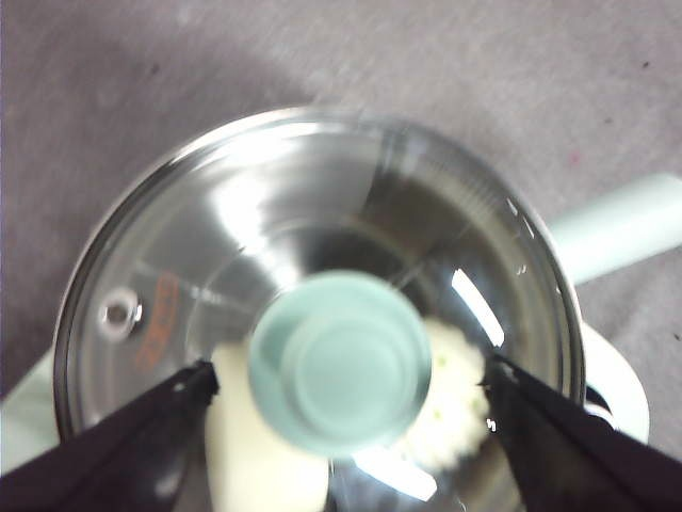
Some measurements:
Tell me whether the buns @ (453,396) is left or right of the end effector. right
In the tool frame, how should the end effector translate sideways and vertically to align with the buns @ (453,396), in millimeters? 36 mm right / 36 mm down
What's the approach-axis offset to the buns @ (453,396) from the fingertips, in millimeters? 40 mm
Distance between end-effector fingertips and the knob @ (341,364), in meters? 0.022 m
